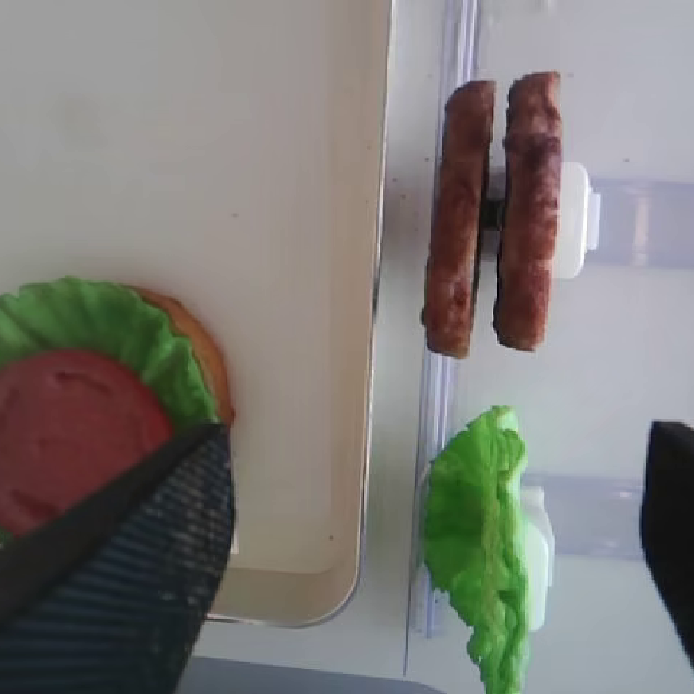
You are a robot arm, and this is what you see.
camera range to the lettuce leaf at (x=472, y=524) (m)	0.291
lateral and vertical fingertip move to the lettuce leaf at (x=472, y=524) (m; count right and down as positive)	[+0.015, +0.116]
